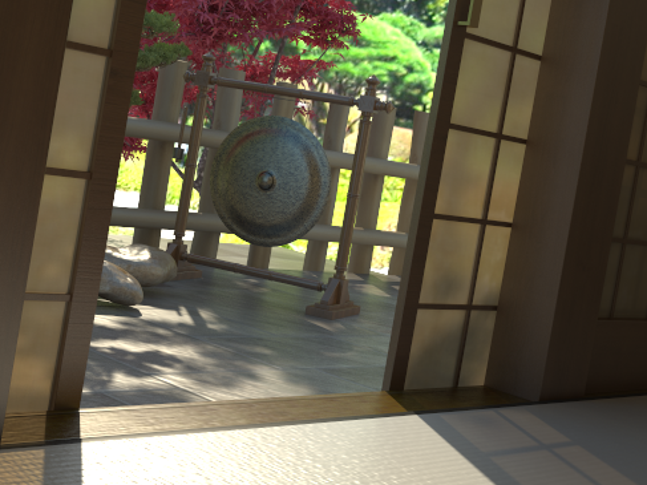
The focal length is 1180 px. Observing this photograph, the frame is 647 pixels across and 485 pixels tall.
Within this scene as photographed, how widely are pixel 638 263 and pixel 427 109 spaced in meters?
6.66

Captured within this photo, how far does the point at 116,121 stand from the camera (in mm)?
2366

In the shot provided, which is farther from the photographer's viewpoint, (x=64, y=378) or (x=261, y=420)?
(x=261, y=420)

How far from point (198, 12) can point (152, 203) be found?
4.09 feet

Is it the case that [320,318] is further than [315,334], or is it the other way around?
[320,318]

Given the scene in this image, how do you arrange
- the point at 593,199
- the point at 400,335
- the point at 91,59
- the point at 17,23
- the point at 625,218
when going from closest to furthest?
1. the point at 17,23
2. the point at 91,59
3. the point at 400,335
4. the point at 593,199
5. the point at 625,218

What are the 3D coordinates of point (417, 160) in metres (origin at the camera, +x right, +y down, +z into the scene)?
(0.59, -0.52, 7.39)

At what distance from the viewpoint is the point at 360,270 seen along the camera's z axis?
7.15 metres

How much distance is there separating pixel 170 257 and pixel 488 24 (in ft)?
6.76

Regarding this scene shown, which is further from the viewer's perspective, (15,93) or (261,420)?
(261,420)

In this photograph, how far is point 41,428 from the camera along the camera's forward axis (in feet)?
7.36

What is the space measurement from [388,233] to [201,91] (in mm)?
2080

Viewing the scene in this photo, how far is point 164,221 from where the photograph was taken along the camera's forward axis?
5778mm

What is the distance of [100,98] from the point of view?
2342 millimetres

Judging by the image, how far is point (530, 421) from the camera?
3.08 meters

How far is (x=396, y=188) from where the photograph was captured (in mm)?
10492

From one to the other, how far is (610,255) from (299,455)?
175 cm

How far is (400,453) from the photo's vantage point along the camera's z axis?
8.23 ft

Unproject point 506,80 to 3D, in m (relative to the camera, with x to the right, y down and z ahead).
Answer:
(0.52, -0.46, 3.38)

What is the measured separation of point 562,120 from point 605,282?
25.0 inches

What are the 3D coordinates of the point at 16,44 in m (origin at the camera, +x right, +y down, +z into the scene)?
(-0.52, -0.33, 1.95)

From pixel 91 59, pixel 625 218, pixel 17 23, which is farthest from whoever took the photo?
pixel 625 218

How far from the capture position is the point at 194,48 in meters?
7.21
